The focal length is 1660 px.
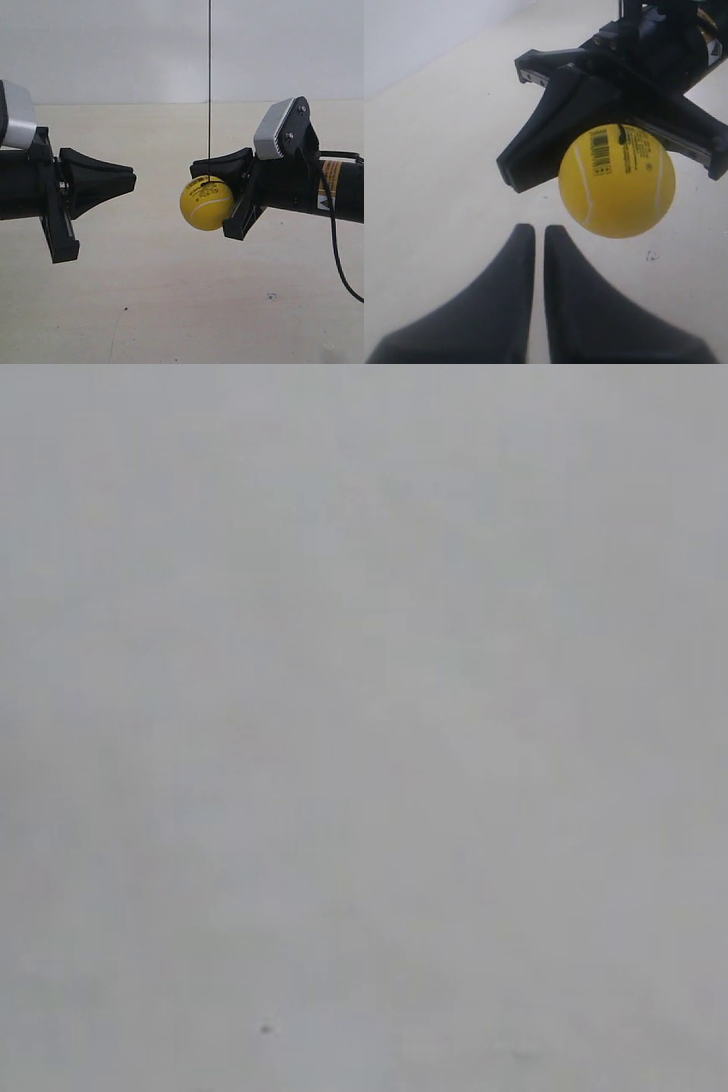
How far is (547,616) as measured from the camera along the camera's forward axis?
51.6 centimetres

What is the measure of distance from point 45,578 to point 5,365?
0.699ft

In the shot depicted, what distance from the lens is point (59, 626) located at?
1.709 feet

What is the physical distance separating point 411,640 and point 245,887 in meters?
0.13

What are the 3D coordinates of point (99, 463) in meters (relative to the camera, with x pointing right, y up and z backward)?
(-0.094, 0.096, -0.633)

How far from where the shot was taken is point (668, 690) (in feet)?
1.54

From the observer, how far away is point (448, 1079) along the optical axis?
338 mm

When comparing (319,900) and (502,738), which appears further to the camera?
(502,738)

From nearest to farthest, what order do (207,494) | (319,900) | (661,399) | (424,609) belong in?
(319,900), (424,609), (207,494), (661,399)

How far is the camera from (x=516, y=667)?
0.49 metres

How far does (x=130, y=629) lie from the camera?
517 mm

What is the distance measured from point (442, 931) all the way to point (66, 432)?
347 millimetres

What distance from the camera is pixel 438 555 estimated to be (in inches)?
21.95

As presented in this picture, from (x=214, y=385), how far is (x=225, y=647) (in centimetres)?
23.0

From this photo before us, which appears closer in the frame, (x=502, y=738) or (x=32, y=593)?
(x=502, y=738)

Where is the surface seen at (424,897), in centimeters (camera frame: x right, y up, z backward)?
(1.4, -4.0, -39.1)

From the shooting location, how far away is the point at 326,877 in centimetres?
40.2

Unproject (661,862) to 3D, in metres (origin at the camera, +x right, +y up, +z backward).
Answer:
(0.072, -0.033, -0.398)

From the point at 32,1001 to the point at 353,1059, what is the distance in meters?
0.07

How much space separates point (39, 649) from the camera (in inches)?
20.01

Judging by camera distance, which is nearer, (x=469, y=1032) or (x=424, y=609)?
(x=469, y=1032)

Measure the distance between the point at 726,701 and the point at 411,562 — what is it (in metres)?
0.13

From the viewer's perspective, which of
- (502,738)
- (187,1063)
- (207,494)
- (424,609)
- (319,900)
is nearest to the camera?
(187,1063)
